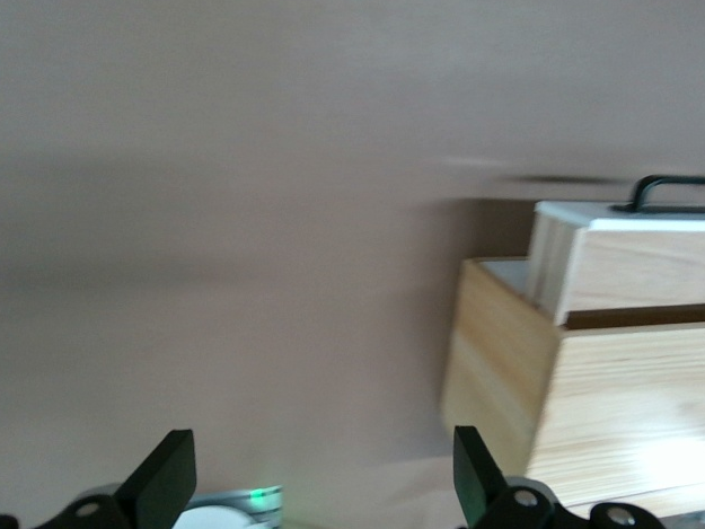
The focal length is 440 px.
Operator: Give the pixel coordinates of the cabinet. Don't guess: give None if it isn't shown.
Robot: (588, 389)
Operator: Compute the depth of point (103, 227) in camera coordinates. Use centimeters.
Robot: The camera is 46.3 cm from point (103, 227).
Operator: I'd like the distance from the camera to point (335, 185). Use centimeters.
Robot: It's roughly 49.6 cm from the lens.
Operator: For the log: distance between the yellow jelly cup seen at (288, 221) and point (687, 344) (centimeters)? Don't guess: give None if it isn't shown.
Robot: None
